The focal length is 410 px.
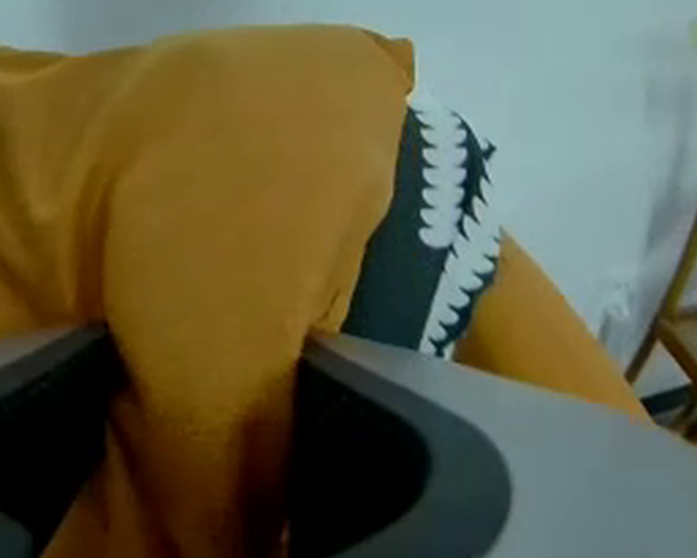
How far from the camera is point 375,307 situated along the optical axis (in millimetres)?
400

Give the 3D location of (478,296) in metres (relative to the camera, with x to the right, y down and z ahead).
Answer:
(0.112, 0.018, 0.385)

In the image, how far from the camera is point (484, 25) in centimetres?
36.1

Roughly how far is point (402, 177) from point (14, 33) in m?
0.417

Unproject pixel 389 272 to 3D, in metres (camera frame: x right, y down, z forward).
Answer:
(0.036, -0.006, 0.392)

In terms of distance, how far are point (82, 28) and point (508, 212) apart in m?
0.510

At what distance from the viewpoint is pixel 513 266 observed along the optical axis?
0.398 m

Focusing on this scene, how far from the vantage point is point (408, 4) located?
33.5 cm

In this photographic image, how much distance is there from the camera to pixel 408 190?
0.373 metres

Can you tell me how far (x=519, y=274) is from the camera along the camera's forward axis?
39.1 cm

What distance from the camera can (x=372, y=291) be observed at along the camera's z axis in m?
0.395

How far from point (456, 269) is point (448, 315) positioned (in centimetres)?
4.1

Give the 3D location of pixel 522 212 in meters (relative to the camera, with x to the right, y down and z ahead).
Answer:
(0.205, -0.068, 0.502)

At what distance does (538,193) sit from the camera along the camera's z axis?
1.610ft

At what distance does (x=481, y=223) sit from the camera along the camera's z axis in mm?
389
